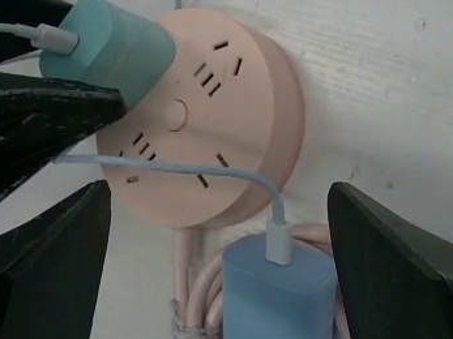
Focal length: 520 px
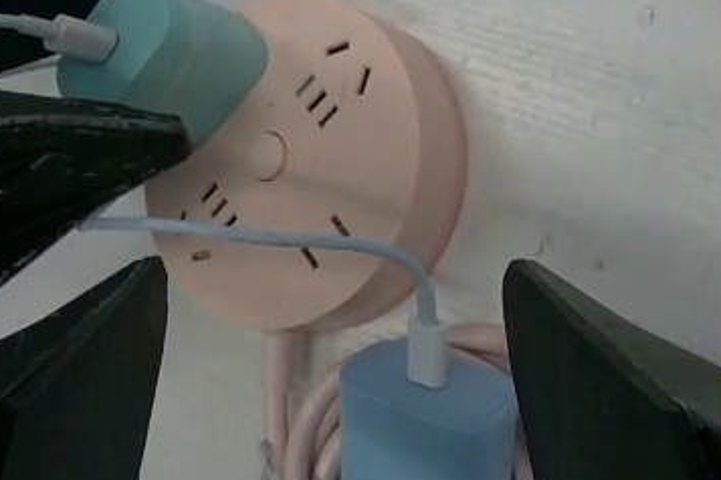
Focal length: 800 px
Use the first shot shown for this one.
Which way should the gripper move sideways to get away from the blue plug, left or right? right
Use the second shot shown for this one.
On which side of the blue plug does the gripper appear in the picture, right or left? right
